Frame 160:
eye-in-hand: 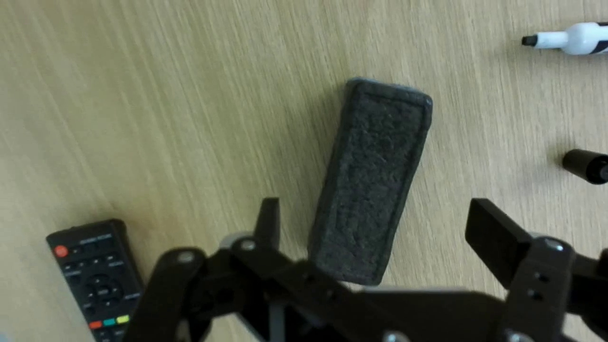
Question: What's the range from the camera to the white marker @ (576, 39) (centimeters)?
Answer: 19.3cm.

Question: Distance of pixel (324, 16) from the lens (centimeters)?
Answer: 21.3cm.

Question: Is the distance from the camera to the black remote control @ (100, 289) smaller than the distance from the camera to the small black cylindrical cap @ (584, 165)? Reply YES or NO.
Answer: NO.

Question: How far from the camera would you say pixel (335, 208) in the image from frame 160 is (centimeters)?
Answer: 21.7cm.

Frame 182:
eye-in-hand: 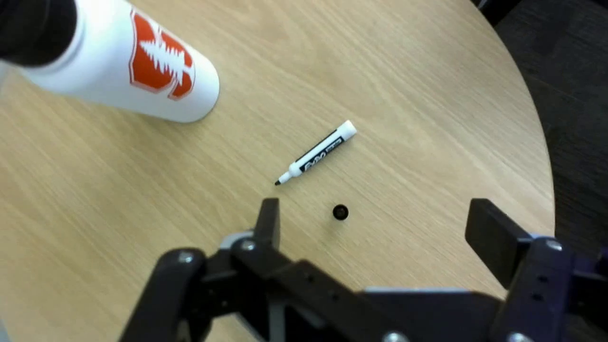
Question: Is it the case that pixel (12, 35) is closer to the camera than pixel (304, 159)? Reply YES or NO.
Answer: YES.

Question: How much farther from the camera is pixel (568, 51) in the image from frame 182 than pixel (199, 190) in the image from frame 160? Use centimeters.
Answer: 99.8cm.

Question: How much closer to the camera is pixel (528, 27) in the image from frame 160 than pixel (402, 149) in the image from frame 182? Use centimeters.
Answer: 21.3cm.

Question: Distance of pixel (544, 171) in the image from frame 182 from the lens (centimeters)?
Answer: 39.9cm.

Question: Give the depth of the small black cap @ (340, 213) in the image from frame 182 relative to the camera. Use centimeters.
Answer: 41.6cm.

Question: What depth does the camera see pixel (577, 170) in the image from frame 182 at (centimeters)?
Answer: 126.1cm.

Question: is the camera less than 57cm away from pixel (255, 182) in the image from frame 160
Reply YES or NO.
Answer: YES.

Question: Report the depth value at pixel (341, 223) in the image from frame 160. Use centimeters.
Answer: 21.8cm.

